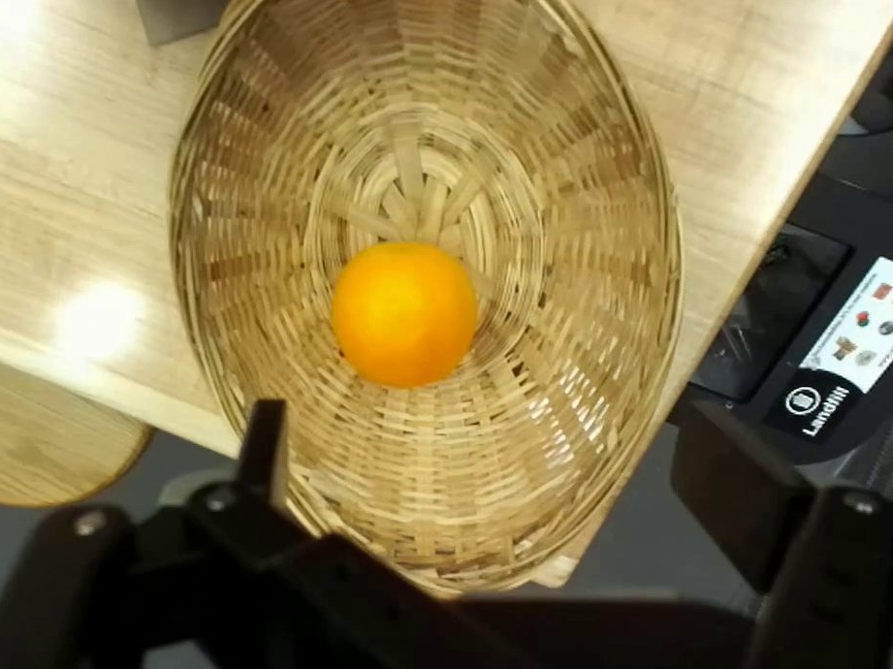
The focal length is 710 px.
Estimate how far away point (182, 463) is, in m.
1.484
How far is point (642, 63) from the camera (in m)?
0.269
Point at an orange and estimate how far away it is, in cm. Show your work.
Position in the image: (405, 316)
Endpoints: (330, 315), (479, 315)
Size in the image = 479 - 330 = 149 px
True size: about 5.5 cm
Depth = focal length * true size / size in the image = 710 * 5.5 / 149 = 26.2 cm
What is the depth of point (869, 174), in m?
0.682
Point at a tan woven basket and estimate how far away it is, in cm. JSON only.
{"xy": [430, 461], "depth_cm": 29.7}
